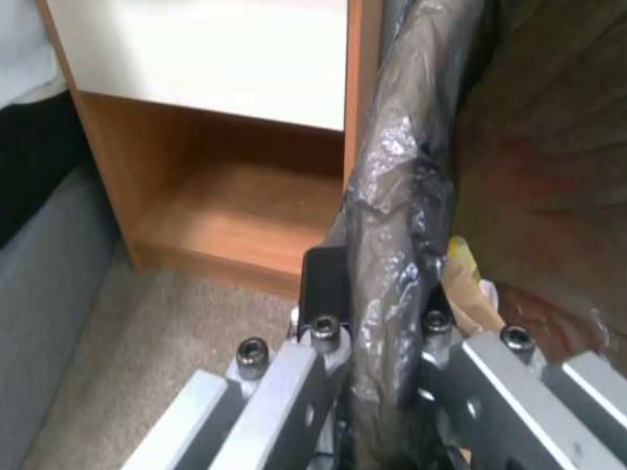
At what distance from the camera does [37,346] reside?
1.682ft

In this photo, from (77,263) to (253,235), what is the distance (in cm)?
26.9

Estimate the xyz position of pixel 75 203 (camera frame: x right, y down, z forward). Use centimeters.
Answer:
(-35.9, -3.5, 56.8)

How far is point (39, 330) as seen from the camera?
0.51m

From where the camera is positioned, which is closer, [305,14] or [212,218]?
[305,14]

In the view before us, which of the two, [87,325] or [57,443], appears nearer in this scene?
[57,443]

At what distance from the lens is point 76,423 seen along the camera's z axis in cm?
53.0

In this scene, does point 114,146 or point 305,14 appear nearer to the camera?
point 305,14

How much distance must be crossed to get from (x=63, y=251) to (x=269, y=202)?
0.32 metres

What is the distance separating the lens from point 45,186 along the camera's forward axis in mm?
499

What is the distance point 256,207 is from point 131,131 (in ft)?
0.72

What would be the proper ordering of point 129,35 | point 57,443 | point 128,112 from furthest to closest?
point 128,112, point 57,443, point 129,35

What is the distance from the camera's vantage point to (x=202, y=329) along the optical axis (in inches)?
24.08

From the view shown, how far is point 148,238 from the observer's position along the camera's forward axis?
2.073ft

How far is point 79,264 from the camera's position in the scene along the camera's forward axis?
1.919ft

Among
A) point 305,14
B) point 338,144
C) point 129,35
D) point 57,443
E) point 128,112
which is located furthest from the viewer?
point 338,144

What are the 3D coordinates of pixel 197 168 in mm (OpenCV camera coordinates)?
(-225, -97, 727)

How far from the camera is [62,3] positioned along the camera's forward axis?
428 mm

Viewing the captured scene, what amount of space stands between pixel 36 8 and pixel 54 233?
0.22 metres

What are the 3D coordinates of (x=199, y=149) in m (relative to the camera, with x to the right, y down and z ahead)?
(-0.233, -0.131, 0.761)

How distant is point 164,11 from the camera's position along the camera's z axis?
0.40 meters

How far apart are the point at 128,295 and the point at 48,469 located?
214mm

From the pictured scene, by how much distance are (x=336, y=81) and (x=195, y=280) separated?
39.9cm
